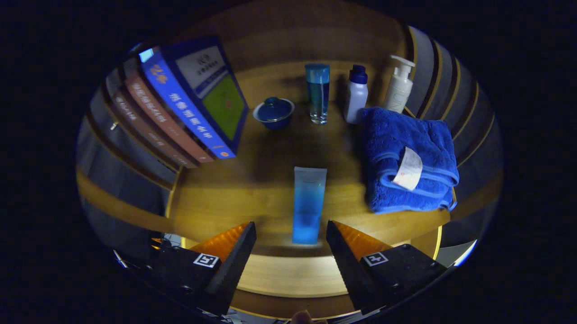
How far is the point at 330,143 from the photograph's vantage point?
0.25m

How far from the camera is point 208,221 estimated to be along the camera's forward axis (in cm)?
20.7

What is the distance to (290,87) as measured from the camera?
0.28 metres

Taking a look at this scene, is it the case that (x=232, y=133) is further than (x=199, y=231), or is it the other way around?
(x=232, y=133)

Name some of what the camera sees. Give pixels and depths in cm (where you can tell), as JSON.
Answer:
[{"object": "blue translucent tube", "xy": [308, 206]}, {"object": "small blue lidded bowl", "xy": [274, 112], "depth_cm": 24.0}, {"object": "blue cap", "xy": [359, 75], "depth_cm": 16.5}, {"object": "tall clear blue bottle", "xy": [318, 92]}, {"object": "wooden countertop", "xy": [234, 193], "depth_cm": 22.9}, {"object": "folded blue towel", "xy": [405, 162], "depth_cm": 13.3}]

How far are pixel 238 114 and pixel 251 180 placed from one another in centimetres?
16.2

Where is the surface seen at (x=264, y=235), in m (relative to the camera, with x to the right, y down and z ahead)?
(-0.039, 0.111, 0.190)

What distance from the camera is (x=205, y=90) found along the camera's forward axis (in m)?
0.16

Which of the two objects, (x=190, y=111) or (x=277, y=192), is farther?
(x=277, y=192)

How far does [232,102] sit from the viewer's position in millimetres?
247

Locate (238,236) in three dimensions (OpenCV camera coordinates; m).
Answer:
(-0.047, 0.068, 0.110)

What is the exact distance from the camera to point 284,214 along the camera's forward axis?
7.95 inches

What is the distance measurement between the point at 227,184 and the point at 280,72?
0.27 meters

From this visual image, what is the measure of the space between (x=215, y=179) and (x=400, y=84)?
0.39m

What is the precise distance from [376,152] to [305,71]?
16.3 cm

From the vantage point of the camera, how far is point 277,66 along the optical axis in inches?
8.85

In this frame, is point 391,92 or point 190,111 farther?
point 391,92

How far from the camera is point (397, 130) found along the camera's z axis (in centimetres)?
15.4
